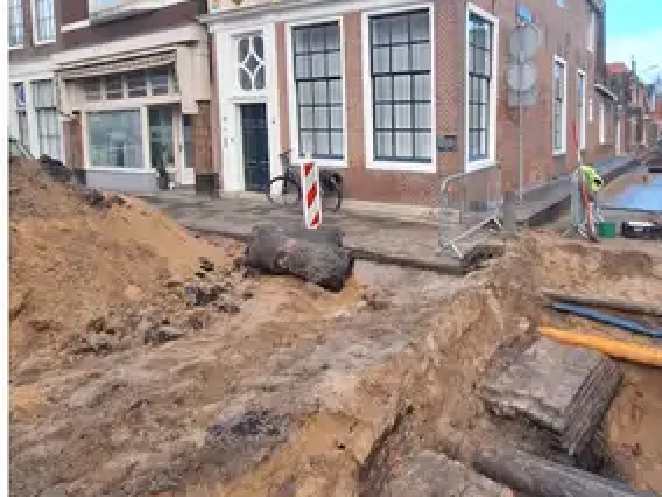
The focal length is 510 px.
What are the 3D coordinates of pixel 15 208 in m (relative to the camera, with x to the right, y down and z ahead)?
(-2.36, -0.37, 4.57)

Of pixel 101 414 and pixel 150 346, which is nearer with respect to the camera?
pixel 101 414

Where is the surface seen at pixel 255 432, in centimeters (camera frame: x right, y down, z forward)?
(-33, 85, 279)

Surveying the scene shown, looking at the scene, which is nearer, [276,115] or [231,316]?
[231,316]

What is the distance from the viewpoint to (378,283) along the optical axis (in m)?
4.89

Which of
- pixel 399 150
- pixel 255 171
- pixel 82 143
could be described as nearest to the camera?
pixel 399 150

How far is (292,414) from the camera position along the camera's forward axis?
2.88 m

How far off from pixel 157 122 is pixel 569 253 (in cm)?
877

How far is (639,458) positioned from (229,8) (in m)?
8.76

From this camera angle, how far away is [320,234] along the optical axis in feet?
18.7

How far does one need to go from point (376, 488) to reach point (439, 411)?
2.40 feet

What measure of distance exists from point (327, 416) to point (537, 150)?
836 centimetres

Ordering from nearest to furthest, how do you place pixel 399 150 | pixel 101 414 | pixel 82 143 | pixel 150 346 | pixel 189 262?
pixel 101 414, pixel 150 346, pixel 189 262, pixel 399 150, pixel 82 143

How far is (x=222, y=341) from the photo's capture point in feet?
12.7

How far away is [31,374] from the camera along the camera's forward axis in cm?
370

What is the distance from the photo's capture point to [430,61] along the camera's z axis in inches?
274

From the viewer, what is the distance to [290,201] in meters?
8.81

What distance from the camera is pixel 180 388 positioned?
10.7 ft

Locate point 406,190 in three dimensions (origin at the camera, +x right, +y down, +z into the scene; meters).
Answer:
(1.13, -0.88, 7.53)

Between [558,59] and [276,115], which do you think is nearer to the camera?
[276,115]

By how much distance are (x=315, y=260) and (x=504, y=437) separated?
2.19 metres

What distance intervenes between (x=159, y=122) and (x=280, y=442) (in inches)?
377

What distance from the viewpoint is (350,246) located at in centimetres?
588
